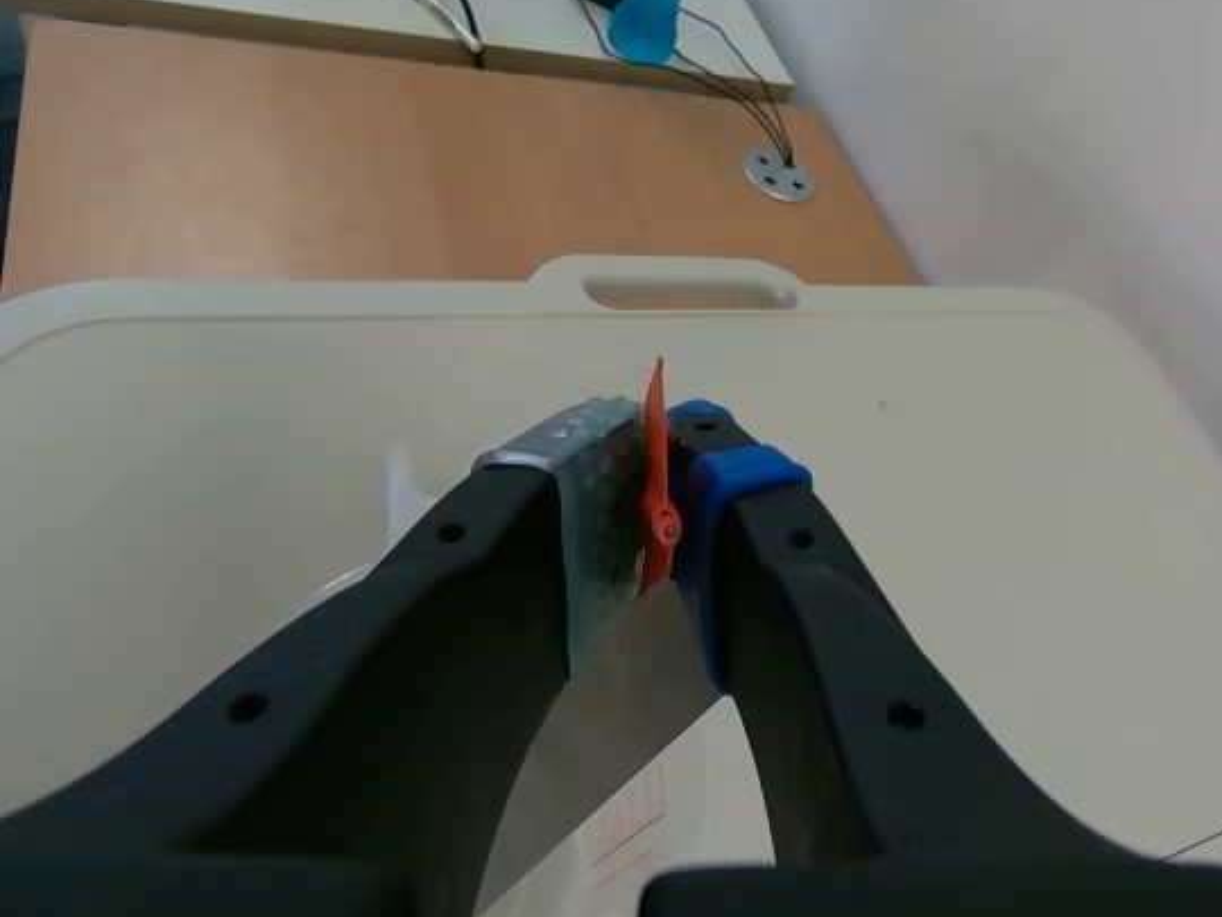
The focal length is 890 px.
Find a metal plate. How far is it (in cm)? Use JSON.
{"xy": [786, 182], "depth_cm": 86.5}
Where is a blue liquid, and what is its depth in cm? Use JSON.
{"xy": [646, 16], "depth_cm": 85.3}
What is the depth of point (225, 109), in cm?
65.9
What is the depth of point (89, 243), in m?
0.557
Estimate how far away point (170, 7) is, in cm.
68.0
